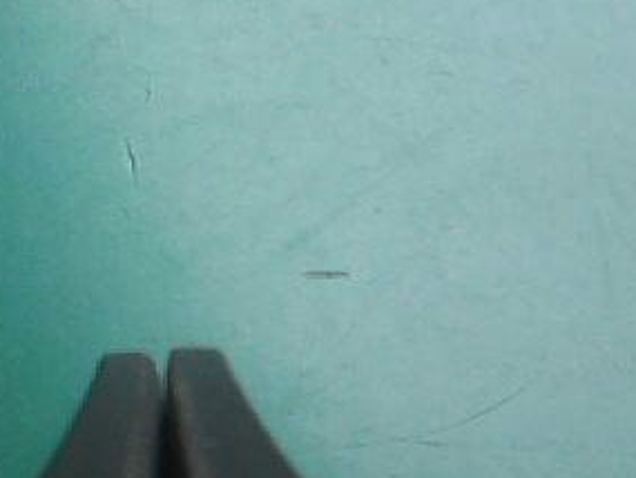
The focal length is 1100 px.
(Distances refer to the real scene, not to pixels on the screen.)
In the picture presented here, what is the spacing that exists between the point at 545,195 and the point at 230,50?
0.257 ft

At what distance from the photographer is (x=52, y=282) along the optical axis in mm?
246

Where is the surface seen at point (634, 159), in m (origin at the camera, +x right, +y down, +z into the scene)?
(0.070, -0.018, 0.261)

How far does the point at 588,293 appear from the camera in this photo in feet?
0.839

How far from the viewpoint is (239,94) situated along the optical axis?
257mm

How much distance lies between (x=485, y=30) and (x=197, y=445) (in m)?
0.188

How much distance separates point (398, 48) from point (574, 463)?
0.323ft

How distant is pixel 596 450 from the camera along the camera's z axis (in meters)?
0.250

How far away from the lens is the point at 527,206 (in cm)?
25.8

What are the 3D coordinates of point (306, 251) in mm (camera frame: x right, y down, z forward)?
(-3, 3, 252)

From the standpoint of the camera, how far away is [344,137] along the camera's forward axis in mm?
257

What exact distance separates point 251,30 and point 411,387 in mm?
89

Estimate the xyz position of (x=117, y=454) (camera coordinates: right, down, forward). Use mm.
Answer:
(-17, 18, 93)

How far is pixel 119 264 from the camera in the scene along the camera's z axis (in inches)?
9.78

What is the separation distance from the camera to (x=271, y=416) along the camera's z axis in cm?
24.6

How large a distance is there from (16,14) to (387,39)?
0.089 m

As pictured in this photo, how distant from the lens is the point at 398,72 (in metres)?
0.261

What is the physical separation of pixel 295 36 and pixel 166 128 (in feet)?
0.124
